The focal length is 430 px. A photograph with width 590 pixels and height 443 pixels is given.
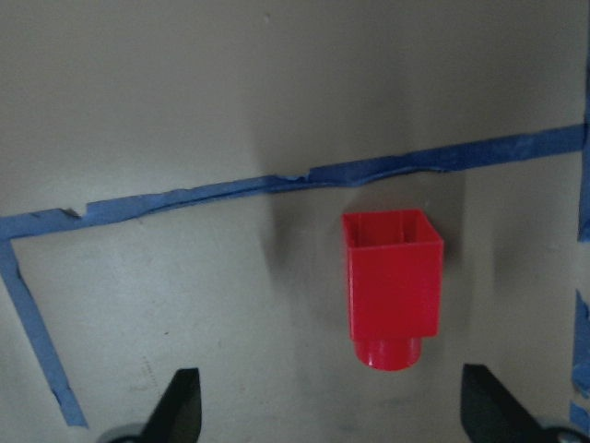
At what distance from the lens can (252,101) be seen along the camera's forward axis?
0.516 feet

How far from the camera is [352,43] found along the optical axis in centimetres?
15.0

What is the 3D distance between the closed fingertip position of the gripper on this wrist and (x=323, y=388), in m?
0.045

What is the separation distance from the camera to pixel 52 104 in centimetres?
15.9

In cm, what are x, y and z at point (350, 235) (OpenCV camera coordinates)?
(2.0, 0.5, 15.7)

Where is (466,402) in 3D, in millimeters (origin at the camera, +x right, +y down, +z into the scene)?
(56, 60, 141)

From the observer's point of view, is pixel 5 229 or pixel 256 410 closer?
pixel 5 229

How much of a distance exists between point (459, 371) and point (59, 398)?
0.190m

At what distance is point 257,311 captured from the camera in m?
0.187

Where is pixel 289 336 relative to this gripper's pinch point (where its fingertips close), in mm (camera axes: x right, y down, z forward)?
(-15, -7, 31)

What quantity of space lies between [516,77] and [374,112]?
51 mm

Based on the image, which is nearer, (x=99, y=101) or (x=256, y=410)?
(x=99, y=101)

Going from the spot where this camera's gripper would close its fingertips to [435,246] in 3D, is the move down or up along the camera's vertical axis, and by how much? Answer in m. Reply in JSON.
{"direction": "up", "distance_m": 0.049}

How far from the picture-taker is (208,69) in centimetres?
15.4

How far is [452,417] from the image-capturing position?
204 mm

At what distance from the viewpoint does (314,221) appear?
172 mm

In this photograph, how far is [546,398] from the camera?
0.199 metres

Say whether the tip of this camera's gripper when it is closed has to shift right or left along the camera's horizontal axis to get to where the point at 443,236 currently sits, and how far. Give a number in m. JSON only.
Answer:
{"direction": "right", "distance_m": 0.047}

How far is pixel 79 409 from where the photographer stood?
20.8cm

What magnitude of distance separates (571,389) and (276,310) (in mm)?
142

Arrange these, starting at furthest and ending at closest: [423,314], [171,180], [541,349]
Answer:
[541,349] > [171,180] > [423,314]

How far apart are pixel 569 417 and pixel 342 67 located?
19.4 centimetres

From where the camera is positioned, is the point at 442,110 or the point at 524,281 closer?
the point at 442,110

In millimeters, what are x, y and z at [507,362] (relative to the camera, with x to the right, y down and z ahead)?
(95, 63, 193)

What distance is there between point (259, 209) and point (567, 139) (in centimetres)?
11.9

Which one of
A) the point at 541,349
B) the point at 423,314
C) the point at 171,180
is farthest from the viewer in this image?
the point at 541,349

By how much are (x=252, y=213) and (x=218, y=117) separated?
0.039 meters
